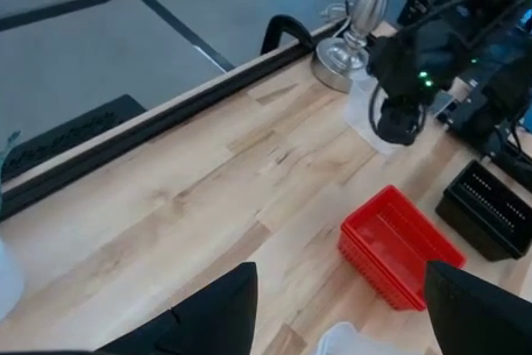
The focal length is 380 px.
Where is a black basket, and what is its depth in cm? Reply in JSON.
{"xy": [482, 208], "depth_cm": 63.4}
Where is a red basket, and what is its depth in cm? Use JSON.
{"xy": [391, 240], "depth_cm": 58.4}
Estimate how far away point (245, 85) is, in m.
0.66
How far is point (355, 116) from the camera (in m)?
0.72
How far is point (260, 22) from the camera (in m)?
2.32
